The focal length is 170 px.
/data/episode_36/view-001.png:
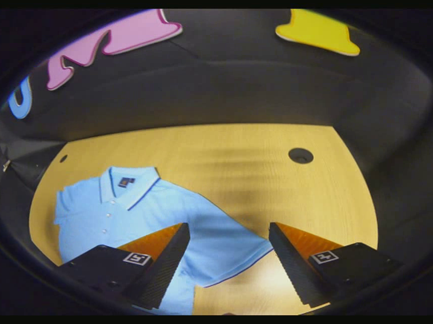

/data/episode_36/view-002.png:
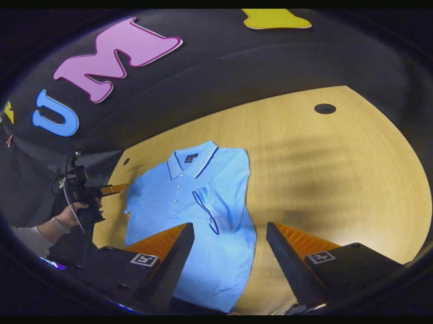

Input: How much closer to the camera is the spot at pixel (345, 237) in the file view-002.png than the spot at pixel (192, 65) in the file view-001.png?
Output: 3.2 inches.
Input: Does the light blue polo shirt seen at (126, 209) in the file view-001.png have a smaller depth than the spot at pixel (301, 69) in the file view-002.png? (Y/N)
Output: Y.
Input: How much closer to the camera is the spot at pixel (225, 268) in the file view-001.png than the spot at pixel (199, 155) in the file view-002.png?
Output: 9.6 inches.
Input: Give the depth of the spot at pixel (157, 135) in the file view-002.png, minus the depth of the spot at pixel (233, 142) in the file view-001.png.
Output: 13.1 inches.
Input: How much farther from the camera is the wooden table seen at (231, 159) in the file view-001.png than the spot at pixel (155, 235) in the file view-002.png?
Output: 10.1 inches.
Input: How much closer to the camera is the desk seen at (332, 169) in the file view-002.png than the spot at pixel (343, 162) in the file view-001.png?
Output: 2.6 inches.
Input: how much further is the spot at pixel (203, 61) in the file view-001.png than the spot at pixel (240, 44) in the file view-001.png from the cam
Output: About 1.7 inches.
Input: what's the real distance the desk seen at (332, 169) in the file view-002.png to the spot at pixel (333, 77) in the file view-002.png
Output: About 14.5 inches.
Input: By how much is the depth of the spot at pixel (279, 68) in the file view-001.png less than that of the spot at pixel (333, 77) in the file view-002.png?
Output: 3.8 inches.
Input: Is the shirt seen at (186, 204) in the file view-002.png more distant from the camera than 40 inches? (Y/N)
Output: N.
